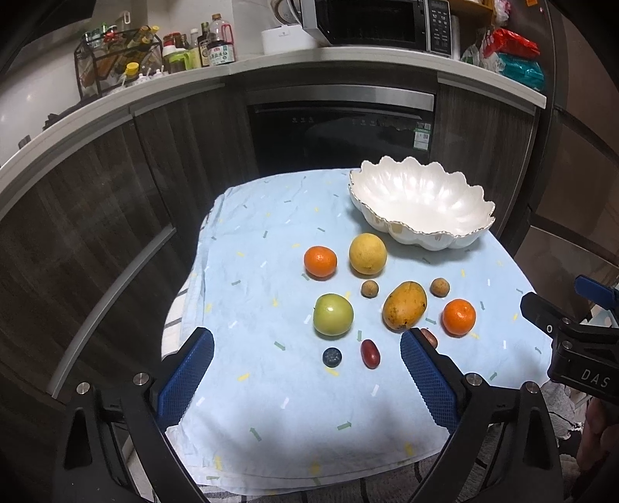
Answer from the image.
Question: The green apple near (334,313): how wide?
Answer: Looks like 4.4 cm.

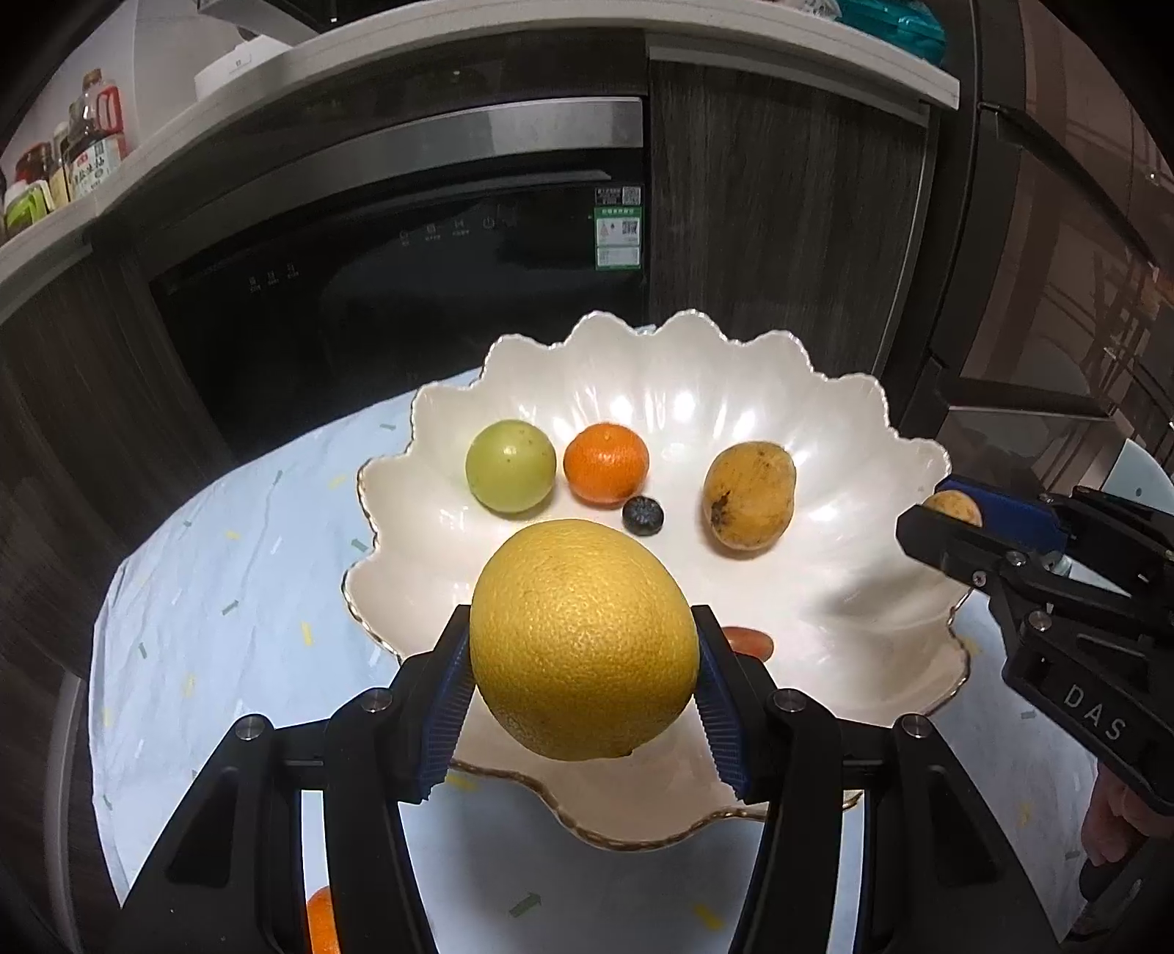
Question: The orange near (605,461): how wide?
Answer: Looks like 4.5 cm.

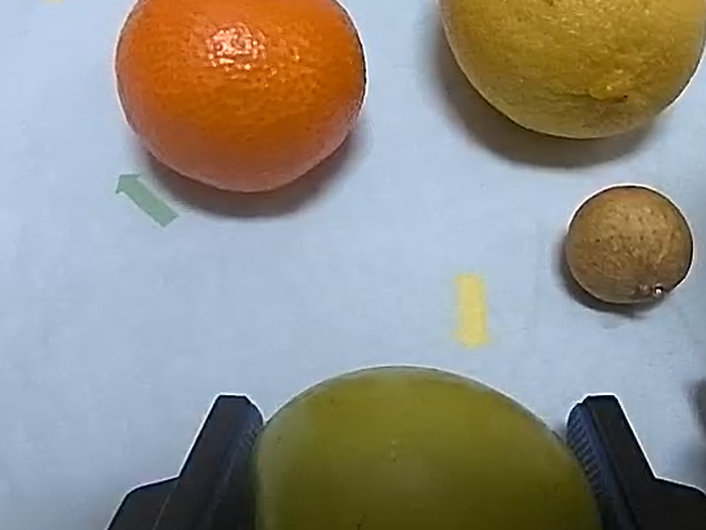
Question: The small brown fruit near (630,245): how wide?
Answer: Looks like 2.3 cm.

